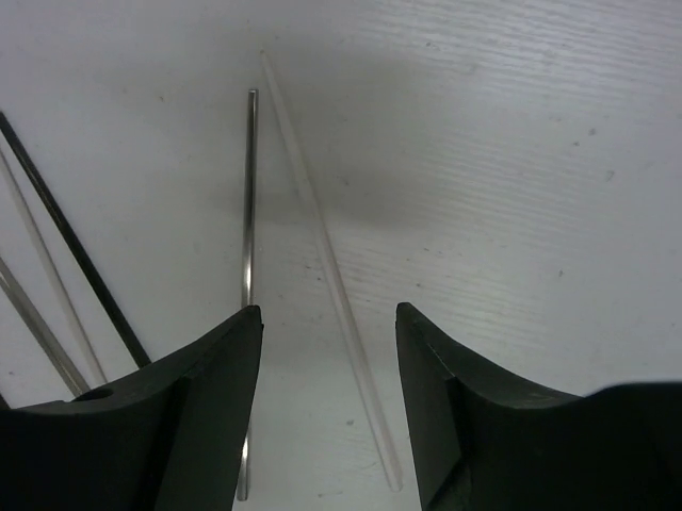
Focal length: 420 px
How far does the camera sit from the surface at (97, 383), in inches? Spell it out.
Nine inches.
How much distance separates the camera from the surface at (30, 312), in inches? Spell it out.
Nine inches.
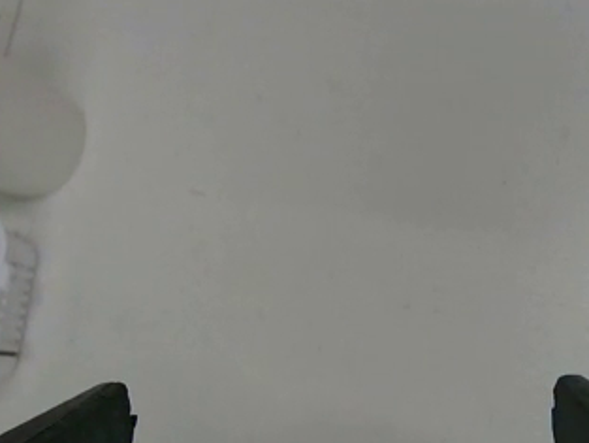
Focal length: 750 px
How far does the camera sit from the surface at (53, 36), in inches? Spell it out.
Twenty inches.
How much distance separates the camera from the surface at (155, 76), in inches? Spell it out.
Eighteen inches.
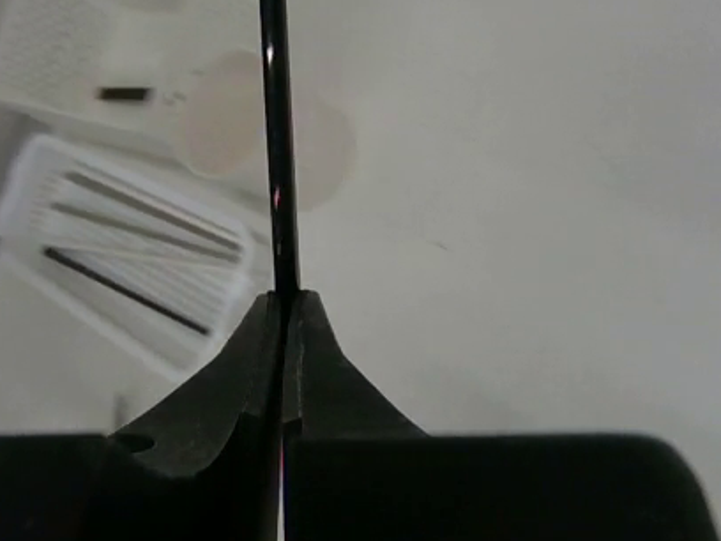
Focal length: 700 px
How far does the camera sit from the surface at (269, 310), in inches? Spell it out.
Five inches.
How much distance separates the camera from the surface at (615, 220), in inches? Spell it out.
Fourteen inches.
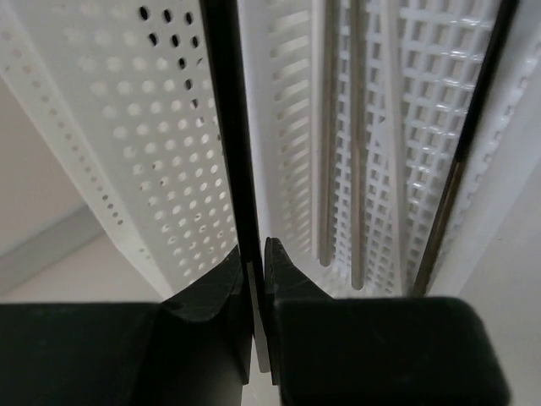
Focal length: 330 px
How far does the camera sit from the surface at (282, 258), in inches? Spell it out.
Four inches.
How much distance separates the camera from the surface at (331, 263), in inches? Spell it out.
Nine inches.
